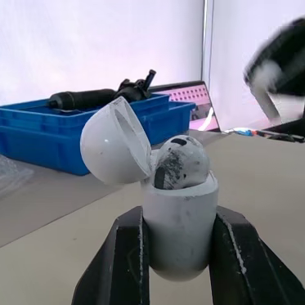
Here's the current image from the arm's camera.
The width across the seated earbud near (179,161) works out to 1.3 cm.
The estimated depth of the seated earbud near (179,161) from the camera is 7.8 cm.
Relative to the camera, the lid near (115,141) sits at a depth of 7.3 cm.
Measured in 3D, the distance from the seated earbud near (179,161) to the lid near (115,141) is 1.6 cm.
